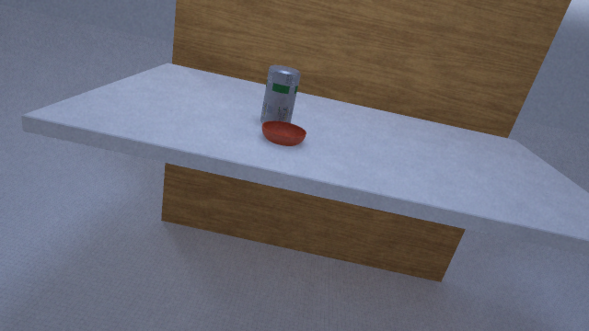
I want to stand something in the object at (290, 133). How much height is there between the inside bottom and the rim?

20 mm

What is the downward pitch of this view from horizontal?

24°

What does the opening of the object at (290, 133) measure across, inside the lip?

84 mm

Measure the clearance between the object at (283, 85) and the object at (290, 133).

10 mm

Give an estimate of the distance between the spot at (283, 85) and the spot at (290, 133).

99 mm

